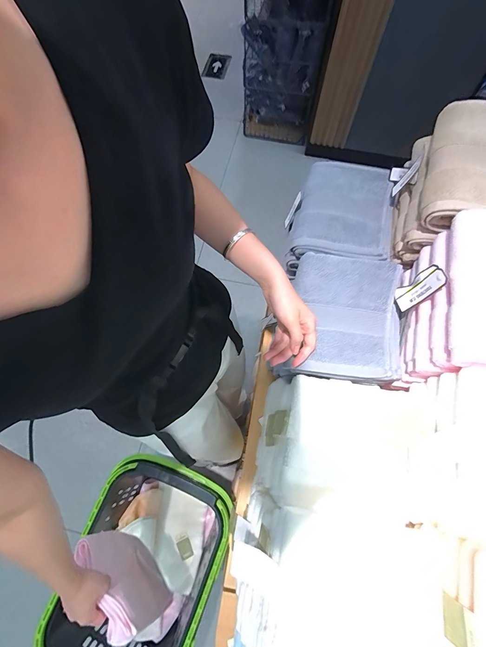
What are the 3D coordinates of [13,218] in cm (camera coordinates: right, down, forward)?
(-12.6, -5.8, 16.8)

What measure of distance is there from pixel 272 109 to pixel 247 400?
1.88m

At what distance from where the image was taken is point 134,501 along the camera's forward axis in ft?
3.41

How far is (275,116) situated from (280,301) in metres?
2.08

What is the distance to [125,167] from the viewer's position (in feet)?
0.67

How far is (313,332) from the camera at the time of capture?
1.524 feet

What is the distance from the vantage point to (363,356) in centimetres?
47.7

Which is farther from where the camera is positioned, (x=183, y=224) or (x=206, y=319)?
(x=206, y=319)

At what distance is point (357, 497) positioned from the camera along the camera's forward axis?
0.44 metres

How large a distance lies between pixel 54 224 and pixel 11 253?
0.03m

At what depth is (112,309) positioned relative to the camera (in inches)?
9.39

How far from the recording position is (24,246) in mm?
179

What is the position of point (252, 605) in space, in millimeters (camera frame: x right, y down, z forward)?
(13, 392, 425)

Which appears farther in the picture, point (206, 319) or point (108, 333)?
point (206, 319)

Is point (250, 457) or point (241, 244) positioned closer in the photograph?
point (241, 244)

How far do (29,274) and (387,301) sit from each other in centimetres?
48.4

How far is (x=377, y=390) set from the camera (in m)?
0.48

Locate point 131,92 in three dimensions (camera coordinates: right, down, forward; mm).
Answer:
(-71, -148, 195)

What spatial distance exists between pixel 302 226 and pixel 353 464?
41.1 cm

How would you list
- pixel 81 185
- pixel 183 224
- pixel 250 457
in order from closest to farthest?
pixel 81 185
pixel 183 224
pixel 250 457

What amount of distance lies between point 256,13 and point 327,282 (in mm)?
1820

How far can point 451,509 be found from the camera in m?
0.37

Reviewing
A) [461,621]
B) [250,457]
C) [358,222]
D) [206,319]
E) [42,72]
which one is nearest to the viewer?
[42,72]
